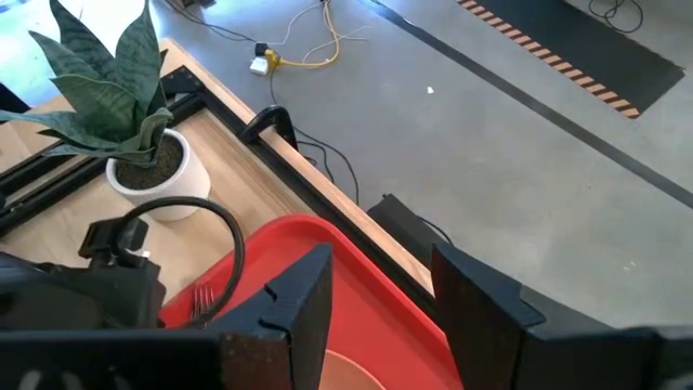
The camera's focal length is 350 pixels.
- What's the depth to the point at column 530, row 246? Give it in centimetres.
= 135.0
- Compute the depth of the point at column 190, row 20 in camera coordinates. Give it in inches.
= 77.5
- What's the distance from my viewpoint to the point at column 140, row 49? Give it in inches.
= 12.6
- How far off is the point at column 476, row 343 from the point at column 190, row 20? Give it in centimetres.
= 234.9
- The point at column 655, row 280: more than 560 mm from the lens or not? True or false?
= True
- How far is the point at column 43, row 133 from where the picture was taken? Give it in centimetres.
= 29.9
